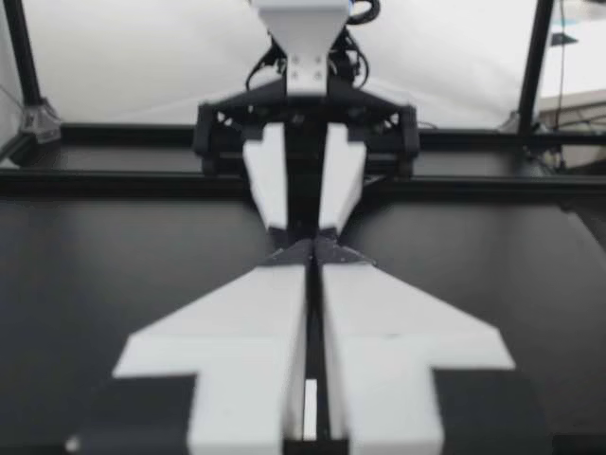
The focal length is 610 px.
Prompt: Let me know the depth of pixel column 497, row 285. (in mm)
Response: Close to 598 mm.

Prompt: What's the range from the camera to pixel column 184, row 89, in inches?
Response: Approximately 39.9 in.

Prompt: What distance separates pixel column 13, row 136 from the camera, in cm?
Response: About 89.2 cm.

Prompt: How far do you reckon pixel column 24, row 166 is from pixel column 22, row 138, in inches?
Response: About 2.8 in apart.

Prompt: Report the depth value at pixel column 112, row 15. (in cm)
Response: Maybe 94.1 cm.

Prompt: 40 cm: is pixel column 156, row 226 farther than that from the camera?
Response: yes

